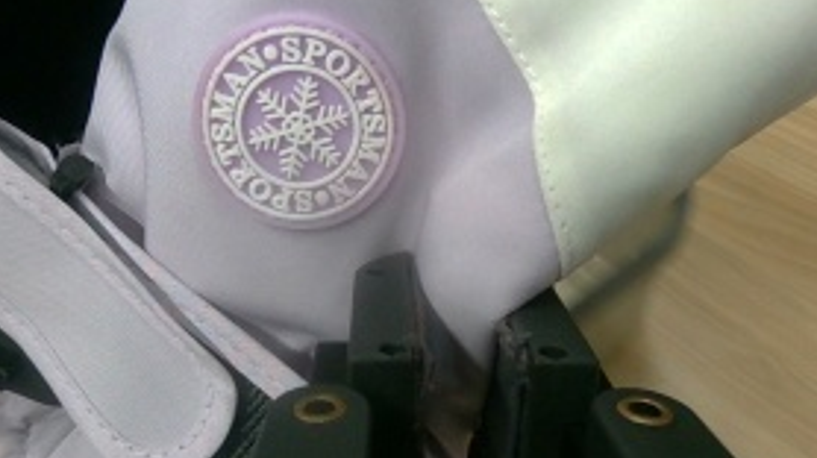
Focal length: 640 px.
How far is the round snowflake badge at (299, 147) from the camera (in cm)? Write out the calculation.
Real span ≈ 2.5 cm
Edges: (299, 22), (299, 224)
Span in the image = 224 - 22 = 202 px
Distance from the camera = focal length * real span / span in the image = 640 * 2.5 / 202 = 7.9 cm
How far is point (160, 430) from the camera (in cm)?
8.7
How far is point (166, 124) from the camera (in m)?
0.08
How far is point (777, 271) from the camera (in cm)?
31.4
